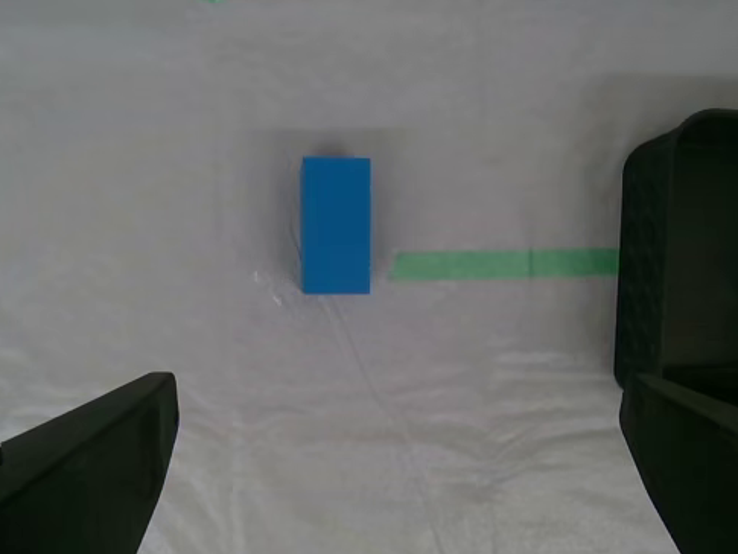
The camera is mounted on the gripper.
[request] Work out how far the spot at (466, 288) is from the camera's viewpoint.
[reply] About 39.9 centimeters.
[request] If I'm looking through this camera, how far away is the spot at (244, 396)?
[reply] About 37.7 centimeters.
[request] I want to know how far the spot at (230, 519) is from the camera.
[reply] About 38.0 centimeters.
